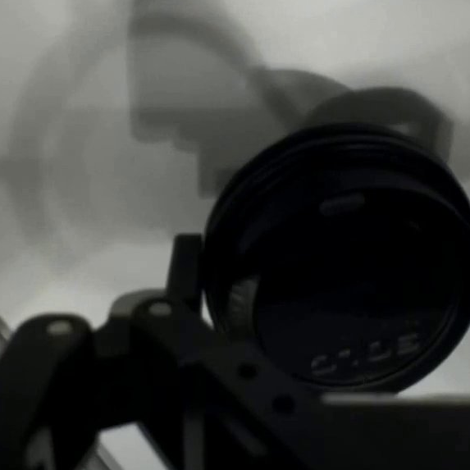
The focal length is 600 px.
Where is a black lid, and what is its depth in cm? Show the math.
Position in the image: (342, 294)
Opposite edges: (207, 251), (463, 261)
Apparent span = sqrt((463 - 207)^2 + (261 - 251)^2) = 256 px
True span: about 6.6 cm
Depth = focal length * true span / apparent span = 600 * 6.6 / 256 = 15.5 cm
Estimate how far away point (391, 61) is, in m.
0.184
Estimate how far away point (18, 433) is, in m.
0.086
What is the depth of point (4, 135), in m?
0.183
